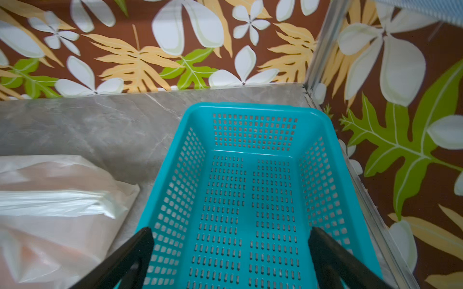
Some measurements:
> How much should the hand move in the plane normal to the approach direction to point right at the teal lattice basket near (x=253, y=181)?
4.5cm to the right / 12.4cm down.
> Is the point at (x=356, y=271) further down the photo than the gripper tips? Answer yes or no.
Yes.
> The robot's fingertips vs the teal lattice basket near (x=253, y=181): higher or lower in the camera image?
Lower.
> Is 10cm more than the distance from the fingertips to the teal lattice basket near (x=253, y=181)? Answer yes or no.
No.
